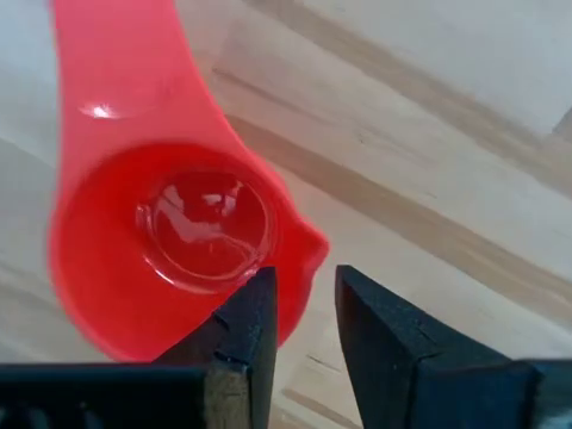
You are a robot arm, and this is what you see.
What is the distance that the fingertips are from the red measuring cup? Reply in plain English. Straight-line range from the fingertips to the red measuring cup: 6.3 centimetres.
